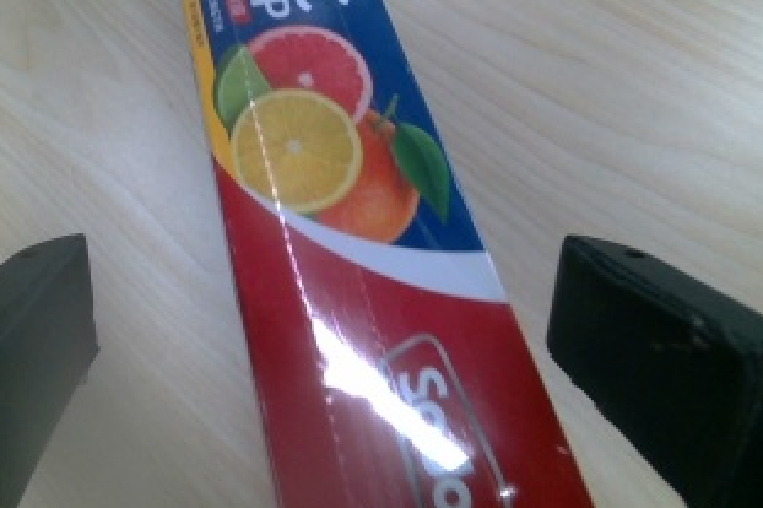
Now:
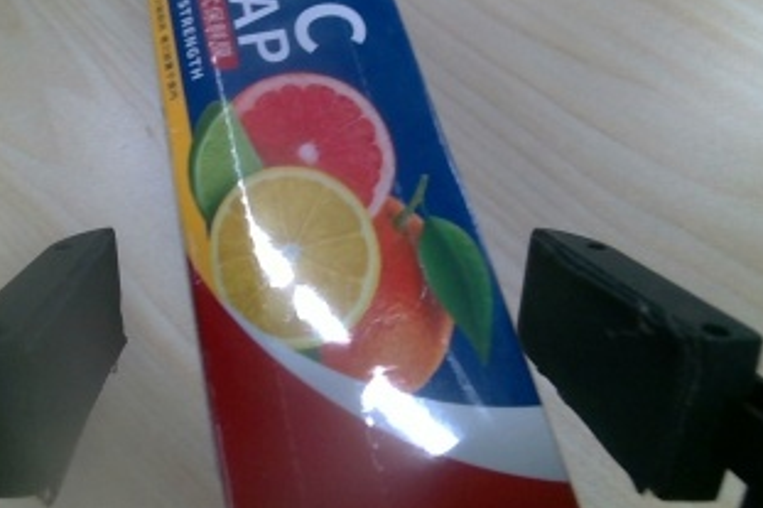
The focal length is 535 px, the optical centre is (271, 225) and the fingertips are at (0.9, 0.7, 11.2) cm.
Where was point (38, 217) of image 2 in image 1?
[74, 173]
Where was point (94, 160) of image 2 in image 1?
[121, 126]
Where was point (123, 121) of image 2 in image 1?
[149, 98]
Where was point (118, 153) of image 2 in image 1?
[143, 122]
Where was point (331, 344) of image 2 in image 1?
[325, 210]
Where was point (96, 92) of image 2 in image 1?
[125, 75]
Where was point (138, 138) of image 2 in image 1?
[161, 111]
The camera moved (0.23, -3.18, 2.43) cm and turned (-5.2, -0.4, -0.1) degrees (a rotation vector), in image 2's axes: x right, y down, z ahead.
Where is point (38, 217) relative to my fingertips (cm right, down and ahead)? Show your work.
Match in image 1: (74, 173)
Lens distortion: small
Without the rotation = (74, 173) rotated by (5.2, 0.4, 0.1) degrees = (76, 123)
Parallax in y = 123 − 217 = -94 px
Pixels from centre = 123 − 225 = -102 px
Depth = (focal length × move down − pixels from centre × move ahead) ÷ parallax = (535 × (-3.18) − (-102) × 2.43) ÷ (-94) = (-1701.3 − (-247.86)) ÷ (-94) = -1453.44 ÷ (-94) = 15.5 cm
Right of the camera = (x − centre x) × depth ÷ focal length = (38 − 271) × 15.5 ÷ 535 = -6.8 cm
Down from the camera = (y − centre y) × depth ÷ focal length = (217 − 225) × 15.5 ÷ 535 = -0.2 cm
Offset = (right, down, depth) − fingertips = (-6.8, -0.2, 15.5) − (0.9, 0.7, 11.2) = (-7.7, -0.9, 4.3) cm
Between the fingers? no
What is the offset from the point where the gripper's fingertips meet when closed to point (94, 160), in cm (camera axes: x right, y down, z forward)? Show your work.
Match in image 1: (121, 126)
Lens distortion: small
Without the rotation = (121, 126) rotated by (5.2, 0.4, 0.1) degrees = (122, 75)
Parallax in y = 75 − 160 = -85 px
Pixels from centre = 75 − 225 = -150 px
Depth = (focal length × move down − pixels from centre × move ahead) ÷ parallax = (535 × (-3.18) − (-150) × 2.43) ÷ (-85) = (-1701.3 − (-364.5)) ÷ (-85) = -1336.8 ÷ (-85) = 15.7 cm
Right of the camera = (x − centre x) × depth ÷ focal length = (94 − 271) × 15.7 ÷ 535 = -5.2 cm
Down from the camera = (y − centre y) × depth ÷ focal length = (160 − 225) × 15.7 ÷ 535 = -1.9 cm
Offset = (right, down, depth) − fingertips = (-5.2, -1.9, 15.7) − (0.9, 0.7, 11.2) = (-6.1, -2.6, 4.5) cm
Between the fingers? no
